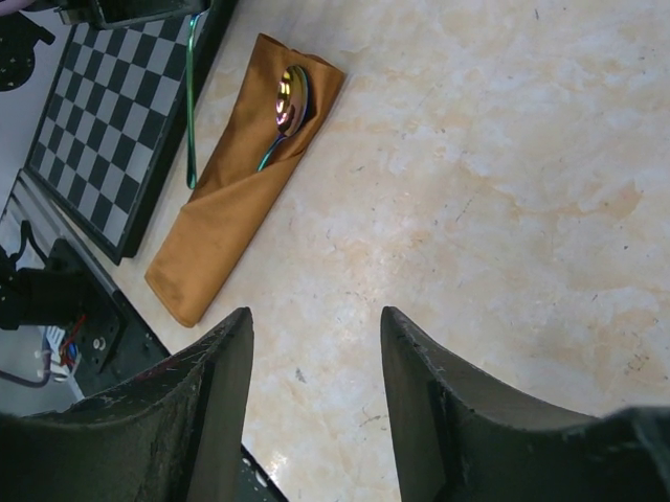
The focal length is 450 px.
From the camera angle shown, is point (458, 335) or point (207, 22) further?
point (207, 22)

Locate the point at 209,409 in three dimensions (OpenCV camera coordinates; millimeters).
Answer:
(-25, 31, 88)

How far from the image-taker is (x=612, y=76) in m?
0.24

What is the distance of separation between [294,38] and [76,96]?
34.3 cm

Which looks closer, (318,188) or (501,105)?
(501,105)

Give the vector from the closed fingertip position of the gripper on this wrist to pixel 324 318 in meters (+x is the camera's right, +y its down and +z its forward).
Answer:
(-0.002, 0.027, 0.178)

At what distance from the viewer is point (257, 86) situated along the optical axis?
379 mm

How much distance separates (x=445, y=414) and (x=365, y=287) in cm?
23.8

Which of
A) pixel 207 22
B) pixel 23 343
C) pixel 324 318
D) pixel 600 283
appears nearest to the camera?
pixel 600 283

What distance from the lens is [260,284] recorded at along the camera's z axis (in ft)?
1.20

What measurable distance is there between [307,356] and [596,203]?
0.21m

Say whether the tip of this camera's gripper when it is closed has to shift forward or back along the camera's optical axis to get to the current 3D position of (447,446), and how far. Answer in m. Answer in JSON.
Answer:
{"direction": "back", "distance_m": 0.079}

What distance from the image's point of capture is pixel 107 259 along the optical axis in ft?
1.66

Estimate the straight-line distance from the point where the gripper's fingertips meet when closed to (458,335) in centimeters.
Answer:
14.7

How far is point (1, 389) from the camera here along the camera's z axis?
60.6cm

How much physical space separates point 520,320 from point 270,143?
0.772ft

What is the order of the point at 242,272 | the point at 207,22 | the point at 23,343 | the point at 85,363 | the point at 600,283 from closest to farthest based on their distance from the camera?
1. the point at 600,283
2. the point at 242,272
3. the point at 207,22
4. the point at 85,363
5. the point at 23,343

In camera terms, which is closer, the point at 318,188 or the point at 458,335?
the point at 458,335

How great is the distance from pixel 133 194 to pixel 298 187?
20.3cm

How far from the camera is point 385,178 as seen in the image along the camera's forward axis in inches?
12.39

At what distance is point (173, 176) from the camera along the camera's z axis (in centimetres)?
45.8

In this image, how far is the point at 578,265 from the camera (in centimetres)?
23.9

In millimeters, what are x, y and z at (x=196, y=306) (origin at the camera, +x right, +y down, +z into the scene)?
(-120, 48, 389)

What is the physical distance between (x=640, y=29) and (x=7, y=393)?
2.491ft

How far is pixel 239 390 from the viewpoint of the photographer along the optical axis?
0.12 metres

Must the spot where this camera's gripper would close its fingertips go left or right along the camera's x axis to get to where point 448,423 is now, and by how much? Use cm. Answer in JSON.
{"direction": "right", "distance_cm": 2.4}

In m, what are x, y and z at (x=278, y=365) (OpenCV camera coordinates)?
(-0.043, 0.087, 0.344)
